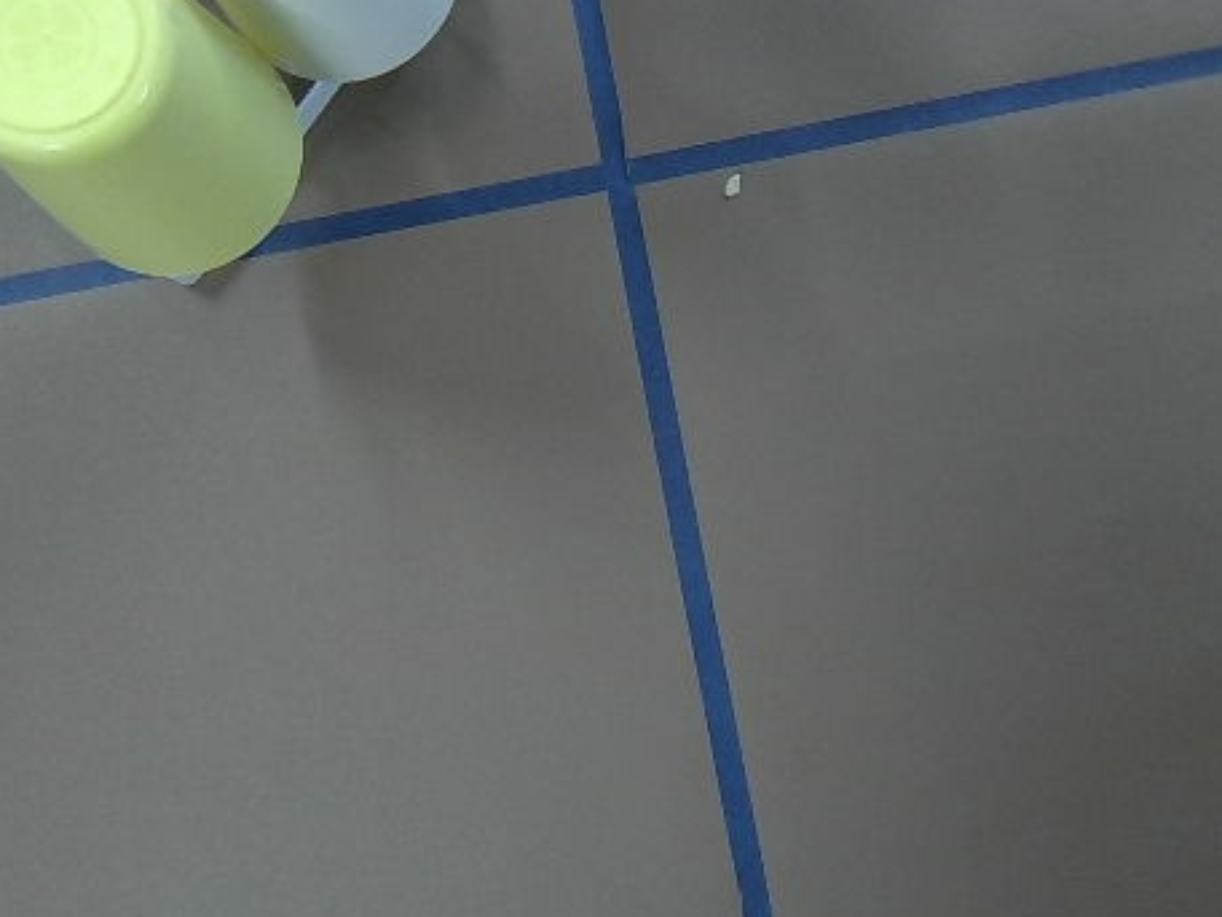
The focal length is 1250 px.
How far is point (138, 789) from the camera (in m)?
0.427
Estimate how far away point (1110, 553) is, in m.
0.426
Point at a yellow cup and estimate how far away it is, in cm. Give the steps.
Location: (143, 124)
Edges: (34, 197), (195, 3)
Apparent size = sqrt((195 - 34)^2 + (197 - 3)^2) = 252 px
Real size ≈ 6.1 cm
Distance = focal length * real size / apparent size = 1250 * 6.1 / 252 = 30.3 cm
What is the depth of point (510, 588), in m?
0.429
